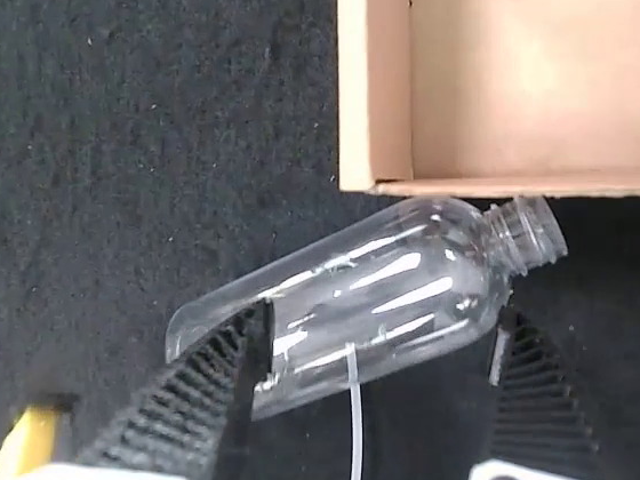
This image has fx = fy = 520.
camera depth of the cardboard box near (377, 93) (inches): 5
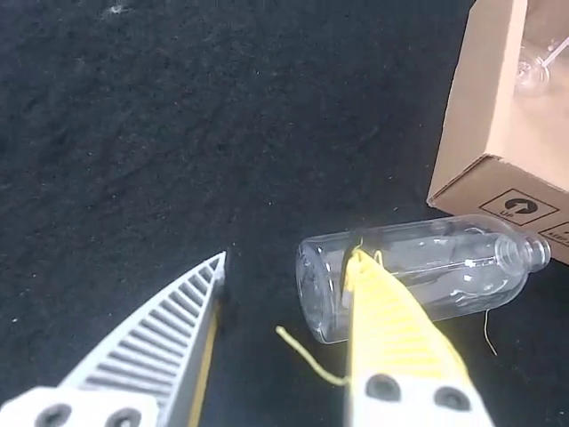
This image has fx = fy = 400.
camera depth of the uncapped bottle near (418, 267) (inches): 6
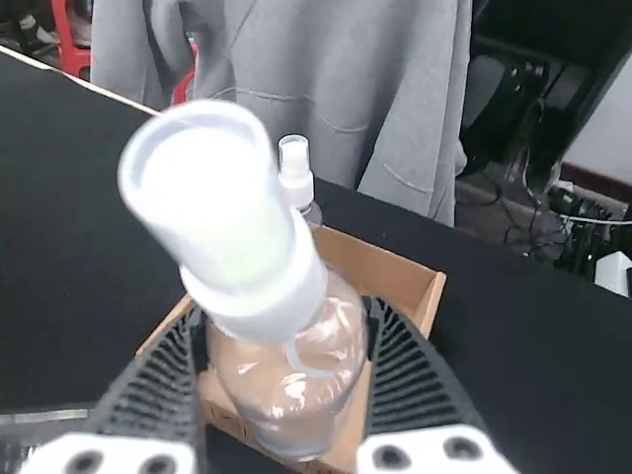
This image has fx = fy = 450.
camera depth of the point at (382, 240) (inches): 16
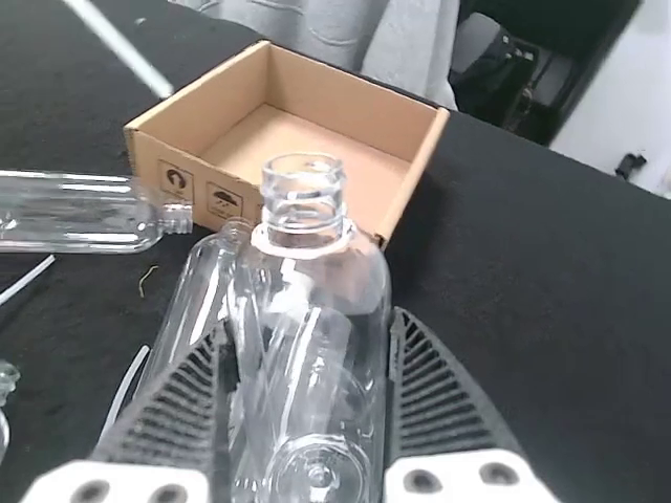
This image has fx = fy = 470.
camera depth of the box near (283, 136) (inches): 14
